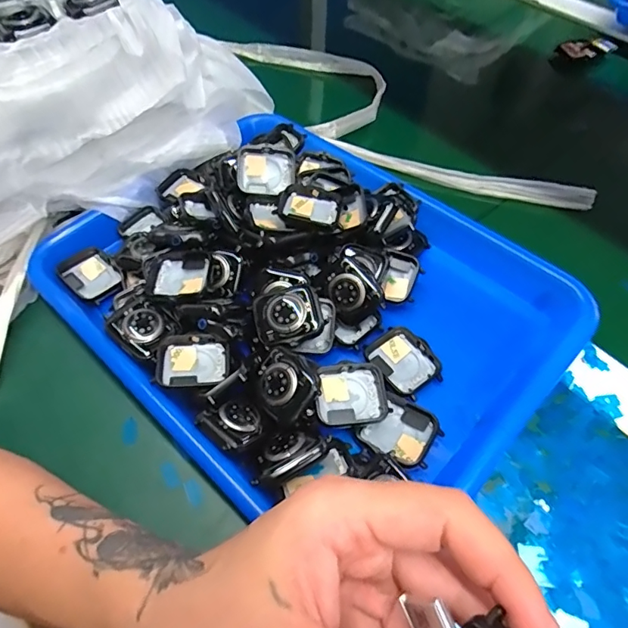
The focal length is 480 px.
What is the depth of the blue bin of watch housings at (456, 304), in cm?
32.9
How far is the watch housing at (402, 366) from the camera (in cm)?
31.0
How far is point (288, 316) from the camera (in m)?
0.300
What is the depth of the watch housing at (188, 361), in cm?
29.4
